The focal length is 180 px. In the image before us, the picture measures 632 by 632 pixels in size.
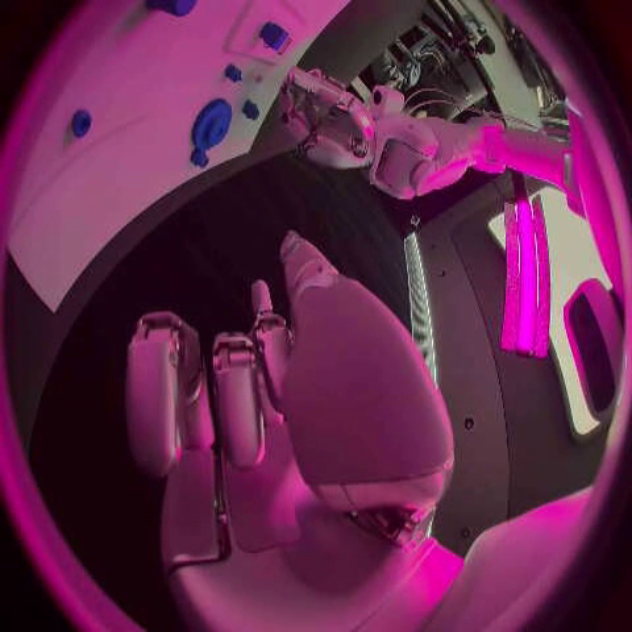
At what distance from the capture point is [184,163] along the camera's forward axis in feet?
0.584

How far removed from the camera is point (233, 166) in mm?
330

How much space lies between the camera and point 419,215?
234.0 centimetres

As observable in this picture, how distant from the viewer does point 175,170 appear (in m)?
0.170

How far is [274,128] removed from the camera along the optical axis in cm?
33.7

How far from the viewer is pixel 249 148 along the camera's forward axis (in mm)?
307

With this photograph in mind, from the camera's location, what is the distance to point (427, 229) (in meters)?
2.277
